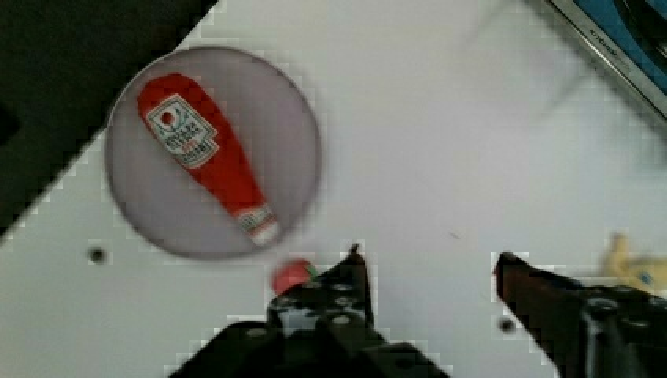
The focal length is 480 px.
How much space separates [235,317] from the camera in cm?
45.0

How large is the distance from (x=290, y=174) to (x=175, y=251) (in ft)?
0.423

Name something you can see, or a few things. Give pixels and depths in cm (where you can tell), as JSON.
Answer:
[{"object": "grey round plate", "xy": [294, 134], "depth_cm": 45.3}, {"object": "red ketchup bottle", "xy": [206, 151]}]

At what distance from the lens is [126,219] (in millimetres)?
450

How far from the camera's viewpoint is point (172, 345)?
17.87 inches

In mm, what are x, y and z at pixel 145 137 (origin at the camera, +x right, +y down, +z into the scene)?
(-181, -43, 452)

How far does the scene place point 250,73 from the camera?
1.482 feet

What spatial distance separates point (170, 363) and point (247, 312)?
0.283ft

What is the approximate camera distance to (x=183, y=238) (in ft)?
1.491

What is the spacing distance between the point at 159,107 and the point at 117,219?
4.45 inches

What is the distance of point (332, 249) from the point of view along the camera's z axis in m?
0.451

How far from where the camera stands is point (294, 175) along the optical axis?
17.80 inches

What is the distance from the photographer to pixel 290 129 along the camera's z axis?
0.453m

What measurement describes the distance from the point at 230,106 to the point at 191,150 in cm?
5.8

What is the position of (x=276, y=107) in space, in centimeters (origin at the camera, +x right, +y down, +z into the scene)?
(-6.1, -7.1, 45.3)
